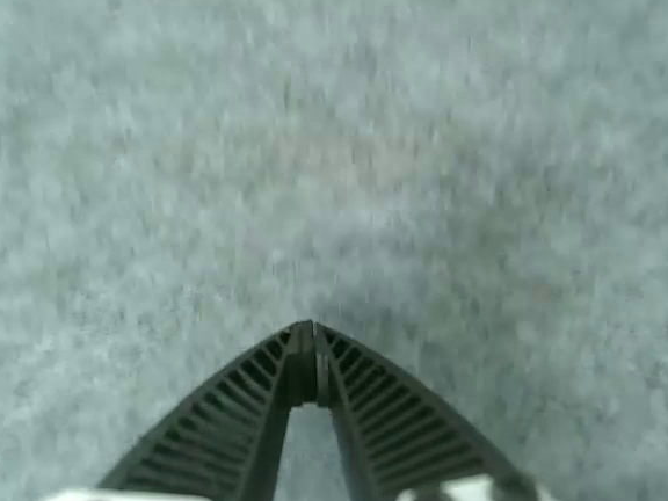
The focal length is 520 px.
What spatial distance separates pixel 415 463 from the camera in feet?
0.279

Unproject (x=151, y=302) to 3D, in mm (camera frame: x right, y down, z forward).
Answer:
(-59, 17, 170)

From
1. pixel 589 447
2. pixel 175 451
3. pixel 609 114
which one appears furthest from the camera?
pixel 609 114

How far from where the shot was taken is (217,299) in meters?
0.170

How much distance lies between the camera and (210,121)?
0.194m

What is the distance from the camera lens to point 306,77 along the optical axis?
0.660 ft

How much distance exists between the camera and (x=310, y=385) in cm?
12.4

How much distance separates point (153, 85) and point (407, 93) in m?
0.096

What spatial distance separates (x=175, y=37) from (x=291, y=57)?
0.155 feet

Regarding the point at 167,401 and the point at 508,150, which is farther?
the point at 508,150

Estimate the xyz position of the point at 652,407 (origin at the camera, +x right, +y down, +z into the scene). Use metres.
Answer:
(0.095, 0.047, 0.156)

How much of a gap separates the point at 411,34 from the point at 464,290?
4.22 inches

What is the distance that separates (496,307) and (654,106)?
4.05 inches

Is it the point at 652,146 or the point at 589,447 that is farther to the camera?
the point at 652,146

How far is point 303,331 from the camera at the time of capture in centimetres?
13.0

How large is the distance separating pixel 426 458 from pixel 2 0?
243 mm

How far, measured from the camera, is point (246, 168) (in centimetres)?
18.7

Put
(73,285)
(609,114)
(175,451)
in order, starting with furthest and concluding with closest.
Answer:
(609,114) → (73,285) → (175,451)

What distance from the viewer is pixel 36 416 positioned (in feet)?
0.516

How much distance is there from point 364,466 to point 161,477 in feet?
0.105

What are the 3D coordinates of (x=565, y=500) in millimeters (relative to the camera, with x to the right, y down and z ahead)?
(65, 70, 147)

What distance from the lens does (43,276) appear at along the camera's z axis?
0.173 metres

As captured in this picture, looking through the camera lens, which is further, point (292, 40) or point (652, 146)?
point (292, 40)
